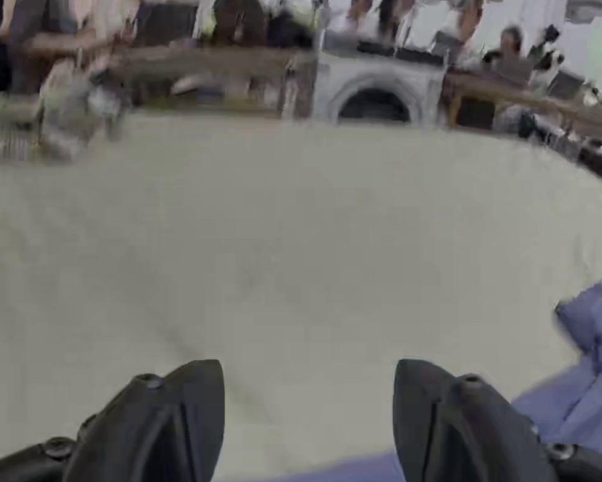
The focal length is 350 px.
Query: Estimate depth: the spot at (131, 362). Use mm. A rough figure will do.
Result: 323
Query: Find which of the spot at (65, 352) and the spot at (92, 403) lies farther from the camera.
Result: spot at (65, 352)
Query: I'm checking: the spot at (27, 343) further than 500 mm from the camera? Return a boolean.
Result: false
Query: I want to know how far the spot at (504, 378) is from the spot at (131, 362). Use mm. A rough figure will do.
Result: 415
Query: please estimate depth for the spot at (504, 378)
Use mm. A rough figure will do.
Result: 354
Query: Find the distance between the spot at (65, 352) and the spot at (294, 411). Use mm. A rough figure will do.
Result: 244
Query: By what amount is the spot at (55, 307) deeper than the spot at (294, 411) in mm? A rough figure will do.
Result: 53
